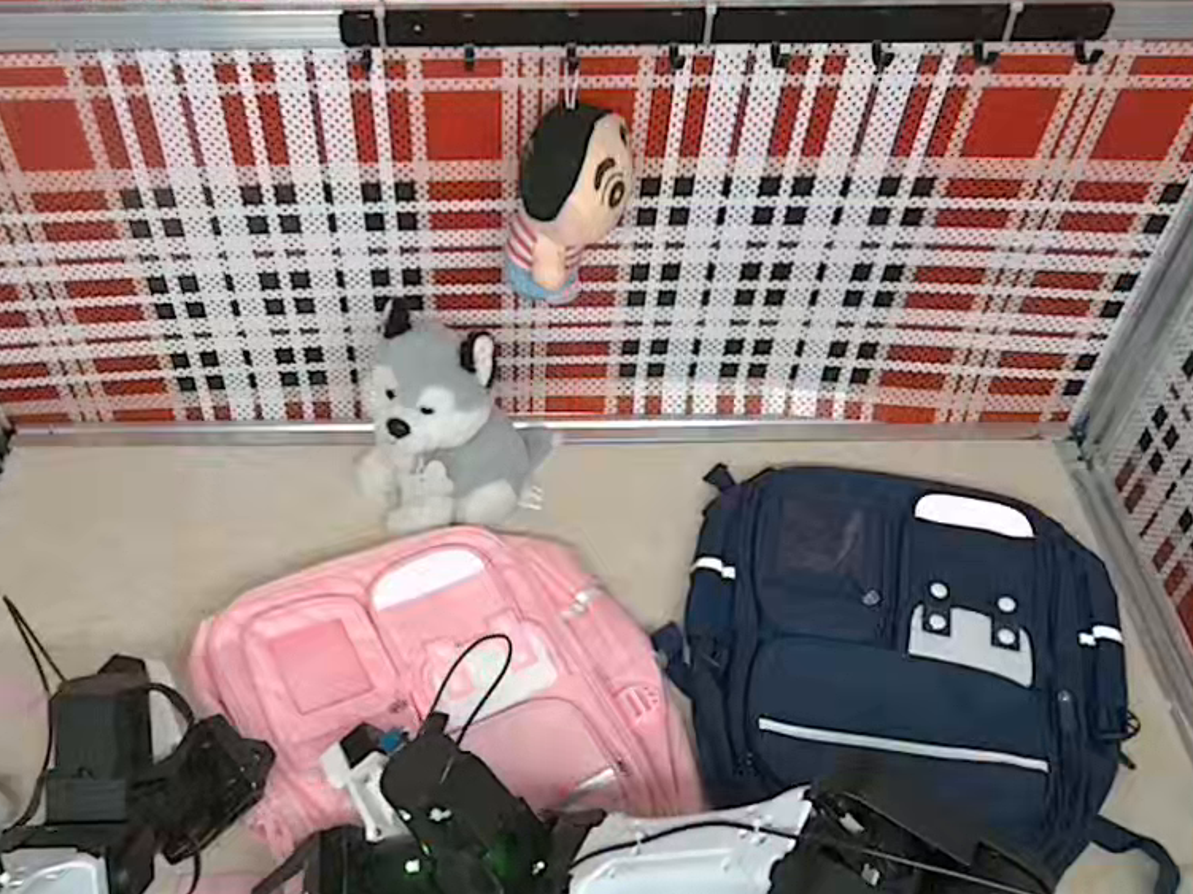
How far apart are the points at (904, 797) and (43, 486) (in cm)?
94.4
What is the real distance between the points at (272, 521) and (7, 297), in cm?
33.8
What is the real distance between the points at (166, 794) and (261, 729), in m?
0.16
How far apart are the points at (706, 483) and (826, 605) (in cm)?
21.0
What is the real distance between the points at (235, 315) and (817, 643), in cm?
65.2
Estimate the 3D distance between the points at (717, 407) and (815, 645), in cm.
36.5
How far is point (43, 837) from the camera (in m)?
0.67
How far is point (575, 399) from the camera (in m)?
1.28
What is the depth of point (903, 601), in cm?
104.6
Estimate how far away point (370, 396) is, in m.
1.04
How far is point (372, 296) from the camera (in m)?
1.18
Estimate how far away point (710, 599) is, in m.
1.06
